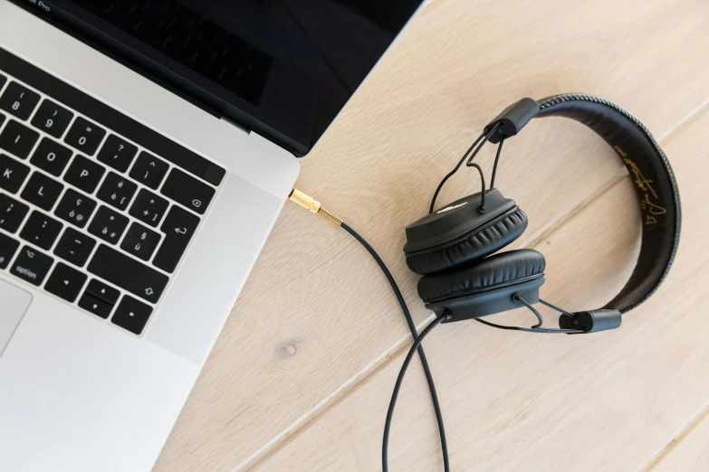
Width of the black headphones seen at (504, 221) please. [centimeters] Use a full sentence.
Measured across, the black headphones seen at (504, 221) comes to 13.8 cm.
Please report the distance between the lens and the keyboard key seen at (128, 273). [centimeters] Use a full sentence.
The estimated depth of the keyboard key seen at (128, 273) from the camera is 34.2 cm.
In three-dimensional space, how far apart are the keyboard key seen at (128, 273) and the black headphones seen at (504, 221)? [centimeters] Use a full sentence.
In the real scene, the keyboard key seen at (128, 273) and the black headphones seen at (504, 221) are separated by 17.9 cm, point to point.
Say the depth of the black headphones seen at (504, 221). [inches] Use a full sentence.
In this image, the depth of the black headphones seen at (504, 221) is roughly 14.6 in.
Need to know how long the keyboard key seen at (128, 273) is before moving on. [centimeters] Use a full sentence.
In real life, the keyboard key seen at (128, 273) is about 3.5 cm long.
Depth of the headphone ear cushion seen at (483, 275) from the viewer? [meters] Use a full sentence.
Looking through the camera, the headphone ear cushion seen at (483, 275) is about 0.367 m away.
